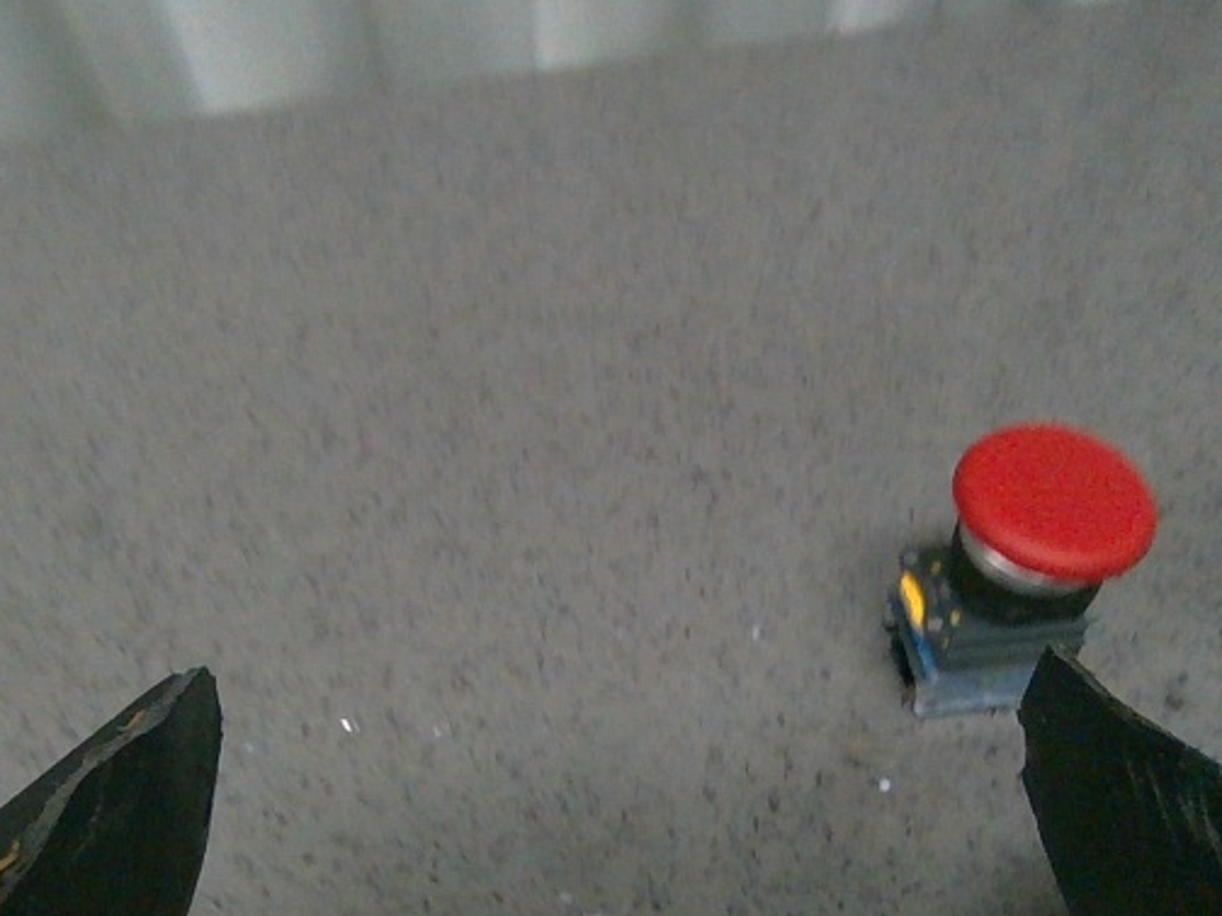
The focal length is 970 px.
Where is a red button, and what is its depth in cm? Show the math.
Location: (1050, 496)
Endpoints: (955, 506), (1157, 506)
Apparent span = 1157 − 955 = 202 px
Physical span ≈ 3.8 cm
Depth = focal length × physical span ÷ apparent span = 970 × 3.8 ÷ 202 = 18.2 cm
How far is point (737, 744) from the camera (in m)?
0.244
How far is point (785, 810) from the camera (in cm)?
23.3
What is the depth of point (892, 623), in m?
0.258
